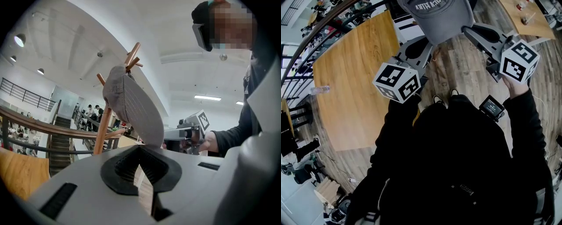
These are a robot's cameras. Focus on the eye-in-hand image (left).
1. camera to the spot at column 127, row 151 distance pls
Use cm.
About 8.1 cm
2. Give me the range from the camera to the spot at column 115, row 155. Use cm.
About 7.0 cm
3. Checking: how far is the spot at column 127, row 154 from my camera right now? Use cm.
About 7.5 cm
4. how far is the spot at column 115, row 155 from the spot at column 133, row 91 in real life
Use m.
About 0.097 m
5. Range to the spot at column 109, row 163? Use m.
About 0.055 m
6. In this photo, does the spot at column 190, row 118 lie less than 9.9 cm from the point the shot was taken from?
No
